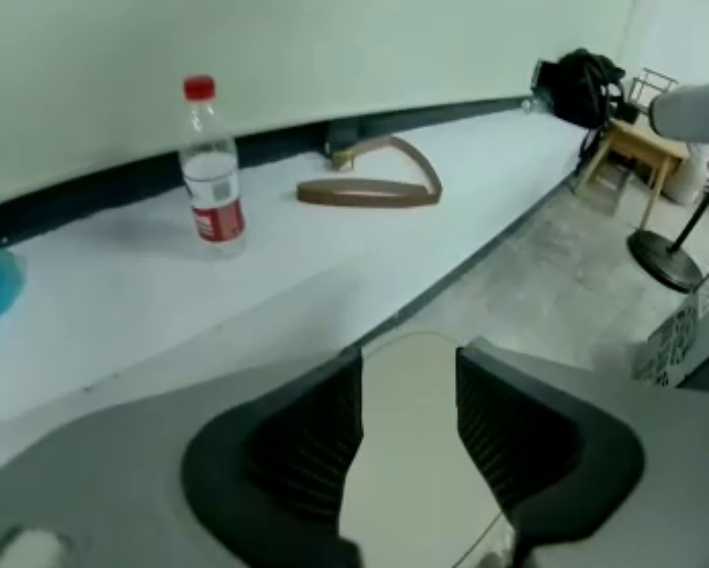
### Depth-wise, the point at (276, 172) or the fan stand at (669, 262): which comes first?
The point at (276, 172)

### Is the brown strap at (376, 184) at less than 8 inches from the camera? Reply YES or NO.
NO

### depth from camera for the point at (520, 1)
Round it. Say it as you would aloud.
Twenty-one inches

